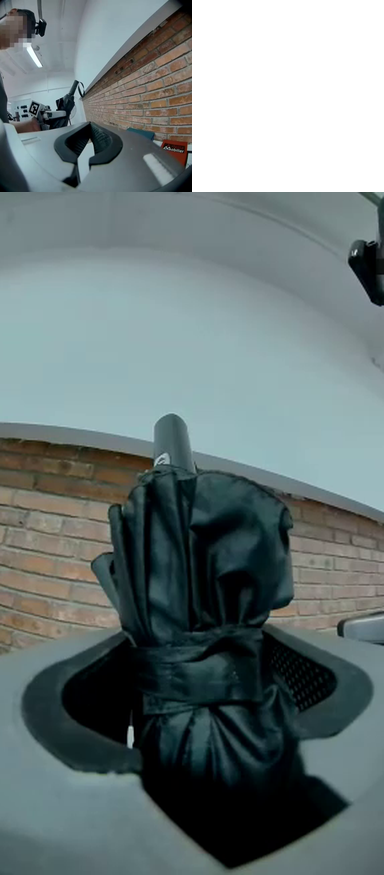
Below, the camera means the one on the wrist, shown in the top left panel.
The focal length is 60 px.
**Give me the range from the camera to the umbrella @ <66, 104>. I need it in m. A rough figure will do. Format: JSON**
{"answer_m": 0.23}

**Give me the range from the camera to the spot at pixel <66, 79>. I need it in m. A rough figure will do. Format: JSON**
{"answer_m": 2.66}

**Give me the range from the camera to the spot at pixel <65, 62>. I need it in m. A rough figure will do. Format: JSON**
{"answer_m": 2.17}

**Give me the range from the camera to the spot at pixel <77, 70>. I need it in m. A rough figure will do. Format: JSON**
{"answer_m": 1.89}

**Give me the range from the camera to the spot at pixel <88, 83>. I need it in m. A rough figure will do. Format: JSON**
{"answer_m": 1.00}

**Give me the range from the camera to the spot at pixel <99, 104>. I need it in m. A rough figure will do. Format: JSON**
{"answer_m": 1.03}

